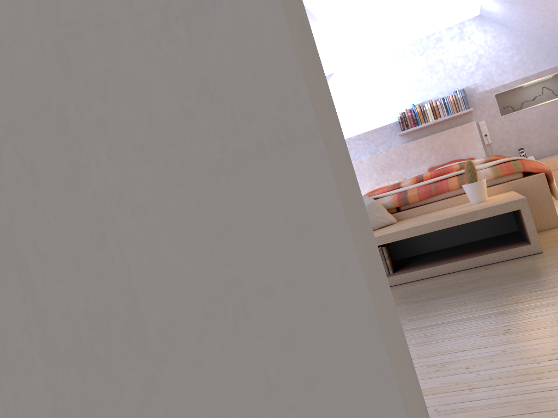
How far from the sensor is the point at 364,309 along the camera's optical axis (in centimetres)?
90

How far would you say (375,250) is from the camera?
1057 millimetres

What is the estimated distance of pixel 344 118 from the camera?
651 centimetres

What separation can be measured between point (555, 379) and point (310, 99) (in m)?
0.95

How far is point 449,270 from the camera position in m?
2.71

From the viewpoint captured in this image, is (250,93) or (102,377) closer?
(250,93)

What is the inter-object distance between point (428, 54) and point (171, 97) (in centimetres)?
576

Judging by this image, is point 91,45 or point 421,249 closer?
point 91,45

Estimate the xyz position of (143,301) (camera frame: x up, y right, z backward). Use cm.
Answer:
(-20, -30, -106)

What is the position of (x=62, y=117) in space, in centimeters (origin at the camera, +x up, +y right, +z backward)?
(21, -49, -109)

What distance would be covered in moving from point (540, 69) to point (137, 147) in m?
5.94

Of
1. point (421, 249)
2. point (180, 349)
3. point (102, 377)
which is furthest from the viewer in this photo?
point (421, 249)

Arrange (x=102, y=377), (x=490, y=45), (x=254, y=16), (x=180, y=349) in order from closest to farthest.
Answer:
1. (x=254, y=16)
2. (x=180, y=349)
3. (x=102, y=377)
4. (x=490, y=45)

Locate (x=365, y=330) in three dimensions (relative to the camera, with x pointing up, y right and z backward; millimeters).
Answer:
(-227, 162, -900)

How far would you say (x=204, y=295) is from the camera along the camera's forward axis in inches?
39.8

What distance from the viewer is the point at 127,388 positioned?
1101 millimetres

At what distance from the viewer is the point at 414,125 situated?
6.03 m

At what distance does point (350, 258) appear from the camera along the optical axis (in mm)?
898

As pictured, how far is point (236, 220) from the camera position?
970mm

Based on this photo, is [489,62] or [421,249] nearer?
[421,249]

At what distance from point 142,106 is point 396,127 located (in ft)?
18.5

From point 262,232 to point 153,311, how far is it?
12.6 inches

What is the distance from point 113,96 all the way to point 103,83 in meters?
0.04
